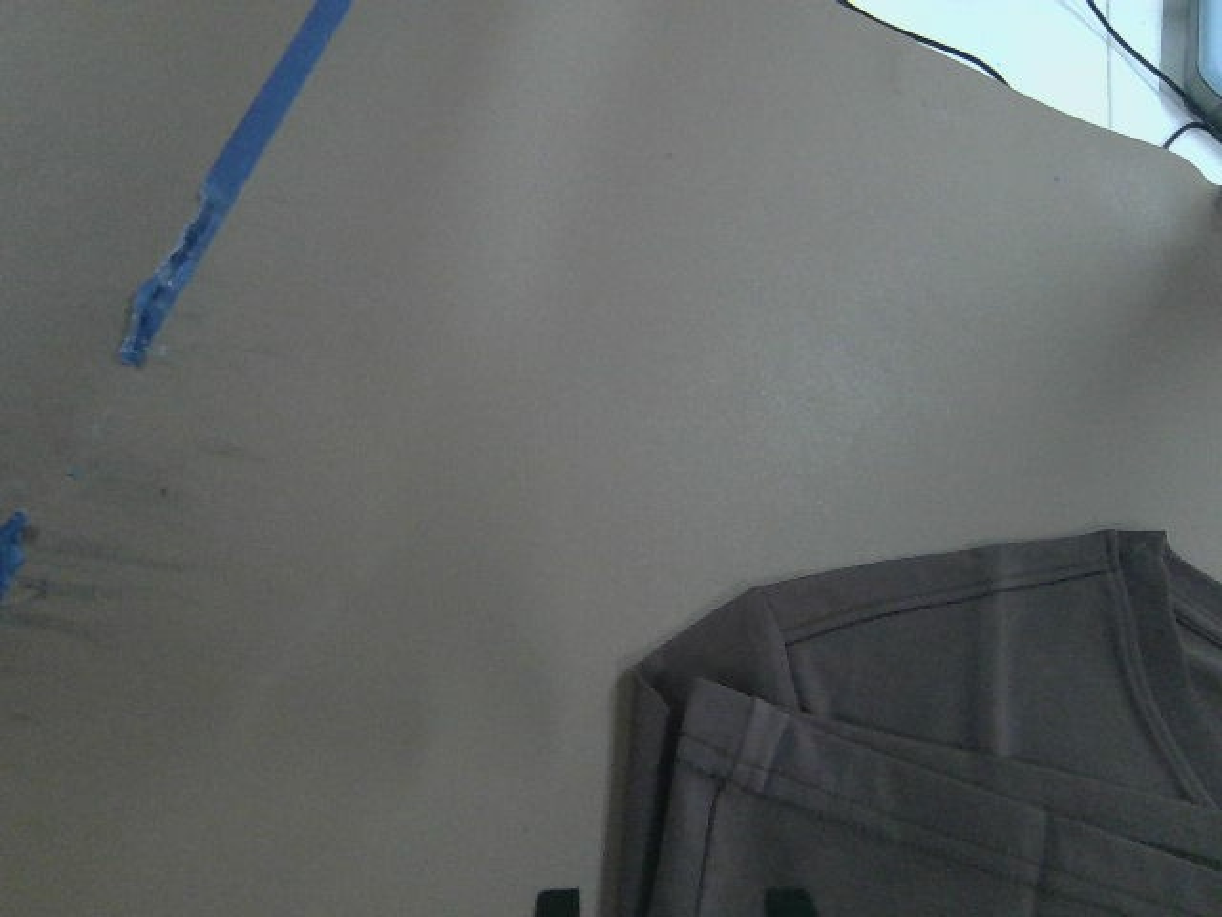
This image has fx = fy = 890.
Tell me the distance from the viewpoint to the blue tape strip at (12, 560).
202 mm

